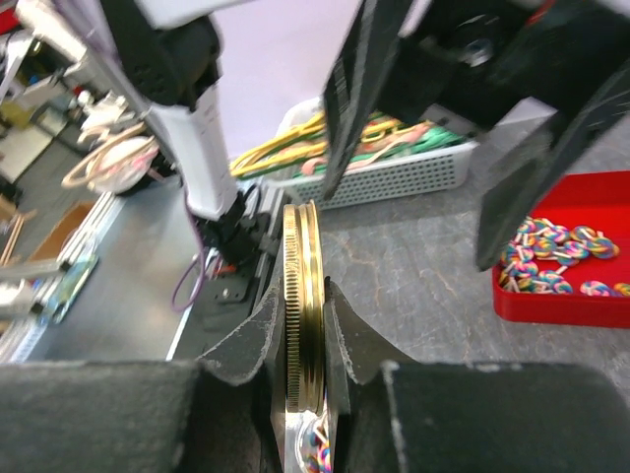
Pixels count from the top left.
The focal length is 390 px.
Input: Camera distance of pixel (242, 144)?
a) 14.3cm
b) 90.9cm
c) 49.1cm
d) 26.5cm
Output: b
Input: What's the straight distance from pixel (48, 147) over to pixel (330, 82)?
a) 497.4cm
b) 773.2cm
Output: a
Input: What's the depth of pixel (48, 147) in this frame?
a) 415.9cm
b) 244.2cm
Output: a
Input: Which one is more distant from the lens: pixel (499, 185) or pixel (215, 337)?
a) pixel (215, 337)
b) pixel (499, 185)
Output: a
Input: How far is pixel (165, 226) from me, looking through this camera?
a) 84.8cm
b) 41.7cm
Output: a
Input: closer to camera: pixel (330, 82) or pixel (156, 186)?
a) pixel (156, 186)
b) pixel (330, 82)
Output: b
Input: Can you estimate how far pixel (215, 337) is from pixel (165, 226)?
a) 55.7cm
b) 22.9cm
c) 14.6cm
d) 35.7cm
Output: d
